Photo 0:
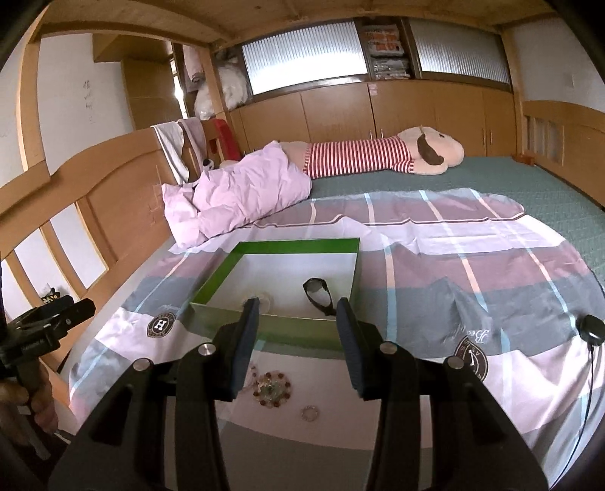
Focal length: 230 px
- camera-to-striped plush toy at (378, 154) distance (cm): 101
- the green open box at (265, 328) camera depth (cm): 34
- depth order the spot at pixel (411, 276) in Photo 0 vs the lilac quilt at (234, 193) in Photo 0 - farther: lilac quilt at (234, 193) in Photo 0
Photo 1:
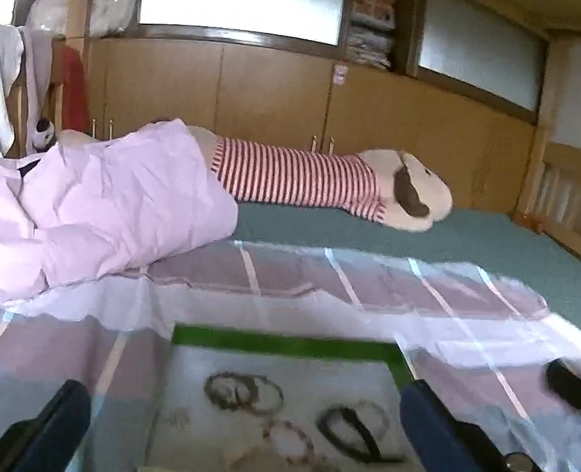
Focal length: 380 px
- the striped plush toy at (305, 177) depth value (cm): 113
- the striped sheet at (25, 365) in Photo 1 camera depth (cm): 37
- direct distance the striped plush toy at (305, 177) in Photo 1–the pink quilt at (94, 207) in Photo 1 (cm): 67
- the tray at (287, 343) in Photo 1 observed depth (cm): 44
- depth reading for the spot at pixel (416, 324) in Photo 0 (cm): 32
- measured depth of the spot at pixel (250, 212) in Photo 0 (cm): 77
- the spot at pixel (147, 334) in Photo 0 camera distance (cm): 41
